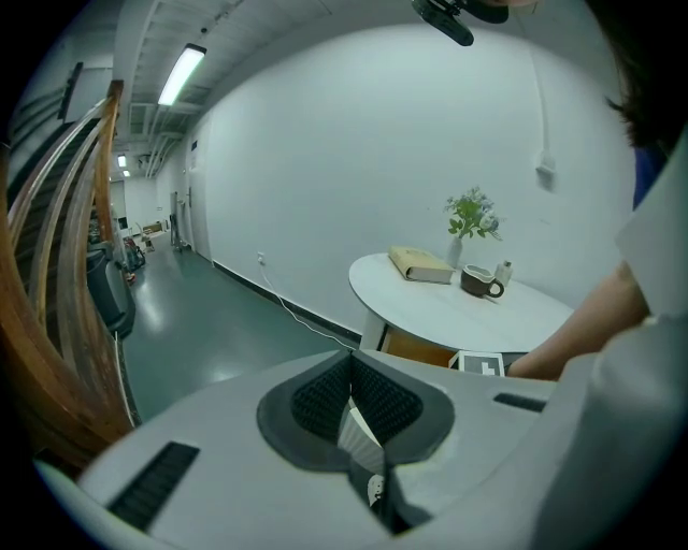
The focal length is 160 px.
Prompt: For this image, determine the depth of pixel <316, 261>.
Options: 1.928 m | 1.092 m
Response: 1.092 m

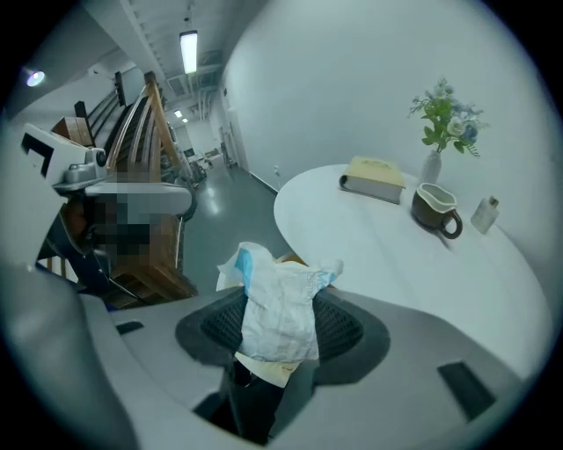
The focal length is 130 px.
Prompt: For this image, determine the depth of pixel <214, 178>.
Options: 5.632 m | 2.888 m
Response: 2.888 m

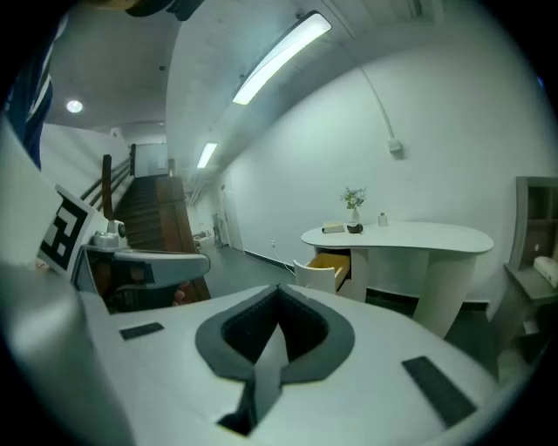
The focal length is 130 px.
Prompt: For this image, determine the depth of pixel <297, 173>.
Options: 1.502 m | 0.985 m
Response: 1.502 m

